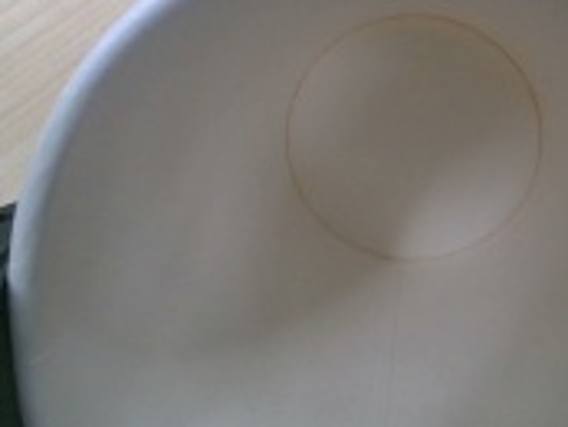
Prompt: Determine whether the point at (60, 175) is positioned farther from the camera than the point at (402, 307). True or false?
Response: false

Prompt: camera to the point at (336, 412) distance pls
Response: 10.2 cm

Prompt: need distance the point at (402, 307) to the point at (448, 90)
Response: 3.6 cm

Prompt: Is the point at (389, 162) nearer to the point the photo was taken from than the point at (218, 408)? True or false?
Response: false

